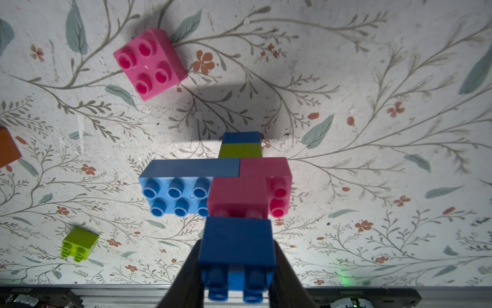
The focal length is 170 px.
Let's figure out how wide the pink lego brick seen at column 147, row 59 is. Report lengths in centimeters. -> 3.5
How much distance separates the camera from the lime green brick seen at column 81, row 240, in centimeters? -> 22.3
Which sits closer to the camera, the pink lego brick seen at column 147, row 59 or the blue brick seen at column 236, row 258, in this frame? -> blue brick
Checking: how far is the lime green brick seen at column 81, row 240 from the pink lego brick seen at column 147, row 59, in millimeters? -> 247
